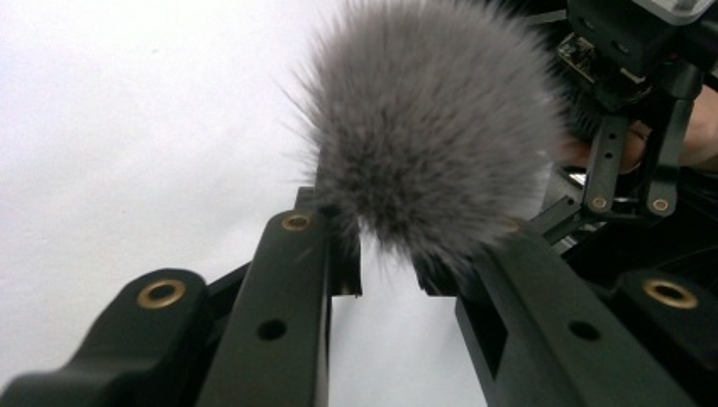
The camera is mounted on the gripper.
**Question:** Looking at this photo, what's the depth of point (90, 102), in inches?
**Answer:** 8.6 inches

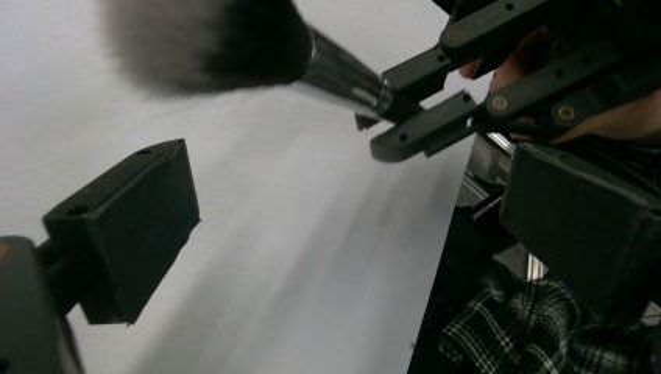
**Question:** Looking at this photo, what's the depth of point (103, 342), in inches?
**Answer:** 5.1 inches

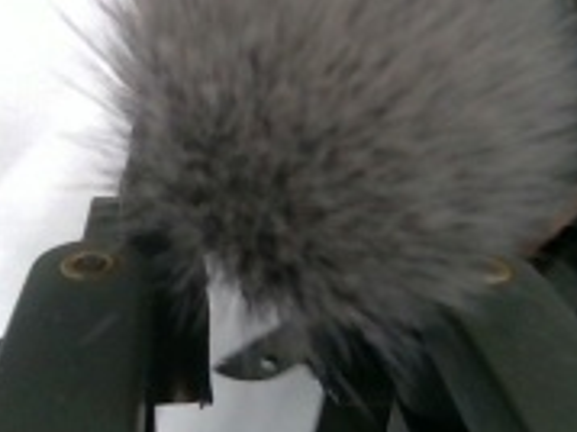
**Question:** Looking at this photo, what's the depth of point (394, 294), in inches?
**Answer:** 3.0 inches

